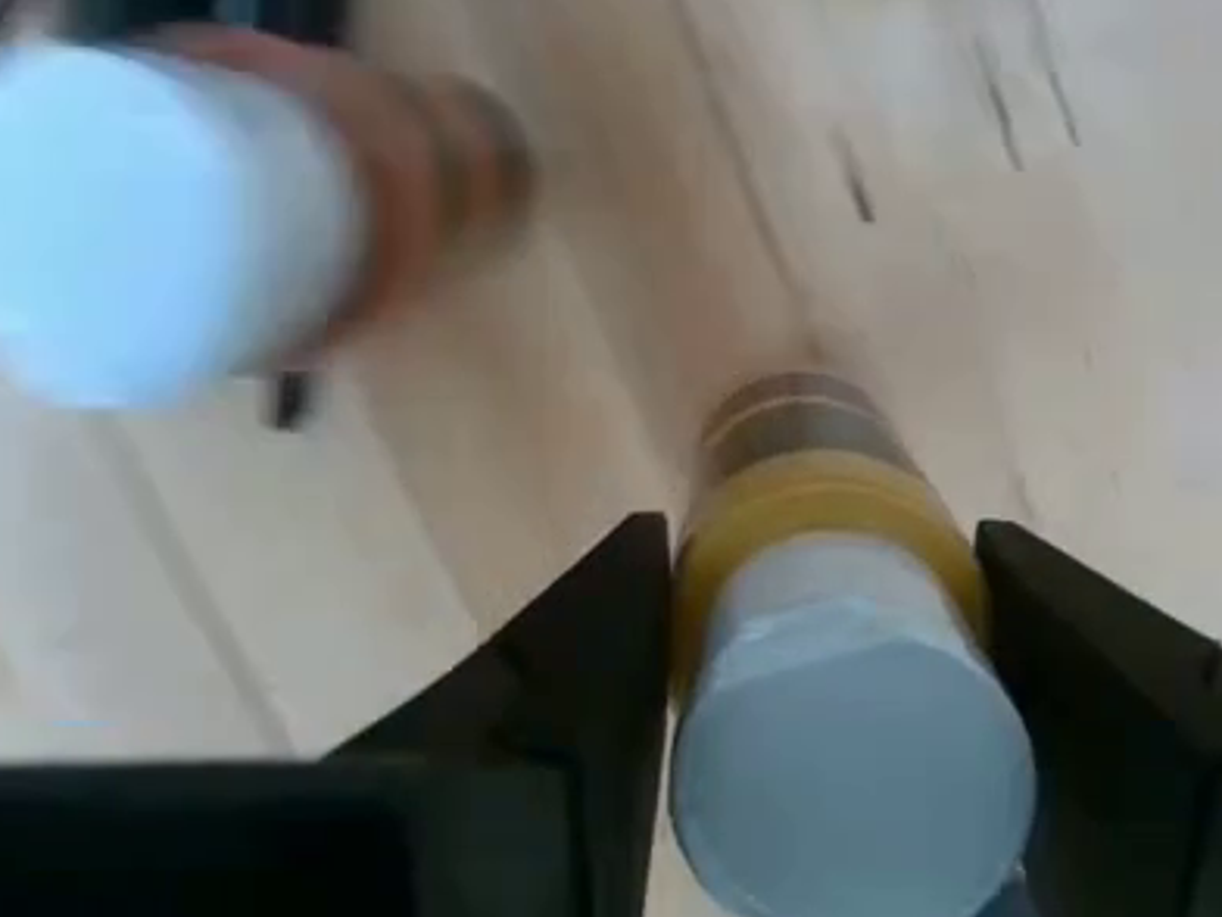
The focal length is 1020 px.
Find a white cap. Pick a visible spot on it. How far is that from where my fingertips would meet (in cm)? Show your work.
Where the fingertips would meet: at (824, 560), depth ≈ 10.9 cm
White cap: at (126, 216), depth ≈ 7.3 cm
Ahead = object depth - fingertip depth = 7.3 - 10.9 = -3.6 cm
Right of the fingertips ≈ -5.4 cm
Down from the fingertips ≈ -3.1 cm
Distance = sqrt(ahead^2 + right^2 + down^2) = sqrt((-3.6)^2 + (-5.4)^2 + (-3.1)^2) = 7.2 cm
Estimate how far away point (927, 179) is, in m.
0.171
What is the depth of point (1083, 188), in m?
0.171
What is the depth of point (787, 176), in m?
0.170
